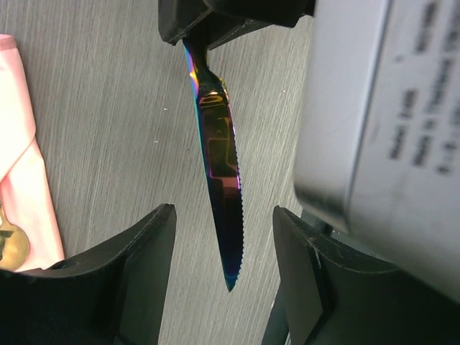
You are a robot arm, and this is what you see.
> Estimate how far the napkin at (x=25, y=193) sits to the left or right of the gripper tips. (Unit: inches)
7.8 in left
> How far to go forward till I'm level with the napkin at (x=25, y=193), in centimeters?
Approx. 8.2 cm
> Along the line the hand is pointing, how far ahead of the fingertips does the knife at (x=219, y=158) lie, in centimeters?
Approx. 2.1 cm
